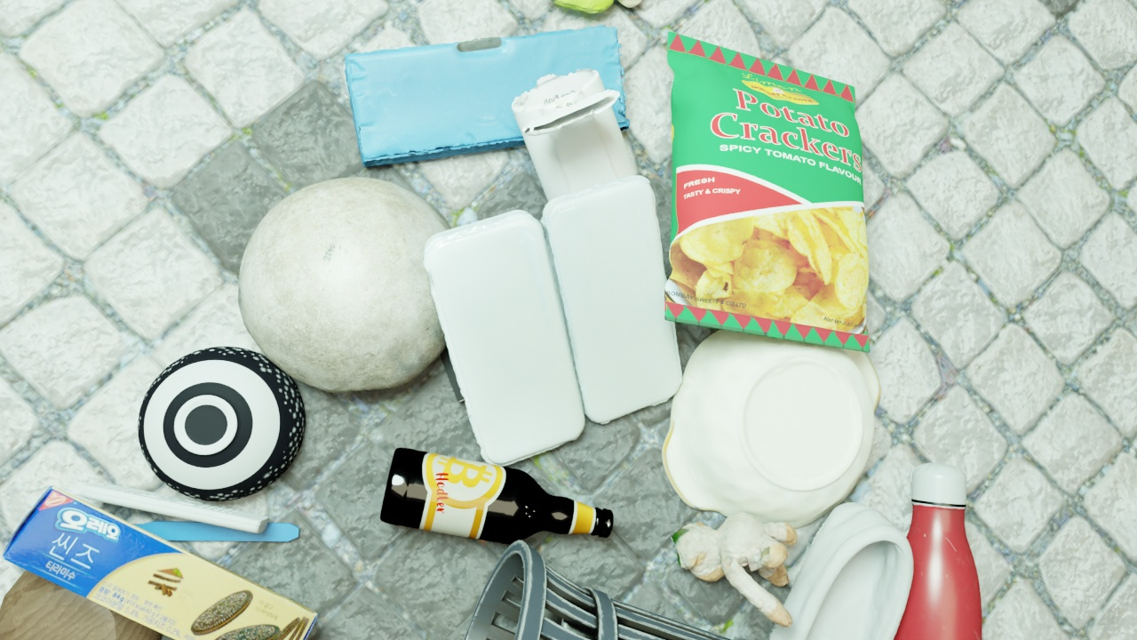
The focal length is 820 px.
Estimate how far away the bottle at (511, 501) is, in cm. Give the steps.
Edge pixels: (386, 483), (614, 526)
Actual size ~ 18.4 cm
Size in pixels = sqrt((614 - 386)**2 + (526 - 483)**2) = 232 px
Distance = focal length * actual size / size in pixels = 820 * 18.4 / 232 = 65.0 cm
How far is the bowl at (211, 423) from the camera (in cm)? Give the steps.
Edge pixels: (138, 423), (305, 423)
Actual size ~ 12.6 cm
Size in pixels = 305 - 138 = 167 px
Distance = focal length * actual size / size in pixels = 820 * 12.6 / 167 = 61.9 cm
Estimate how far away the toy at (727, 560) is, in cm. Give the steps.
Edge pixels: (675, 548), (791, 616)
Actual size ~ 11.0 cm
Size in pixels = sqrt((791 - 675)**2 + (616 - 548)**2) = 134 px
Distance = focal length * actual size / size in pixels = 820 * 11.0 / 134 = 67.3 cm
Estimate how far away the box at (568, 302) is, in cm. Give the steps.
Edge pixels: (444, 339), (665, 271)
Actual size ~ 18.2 cm
Size in pixels = sqrt((665 - 444)**2 + (339 - 271)**2) = 231 px
Distance = focal length * actual size / size in pixels = 820 * 18.2 / 231 = 64.6 cm
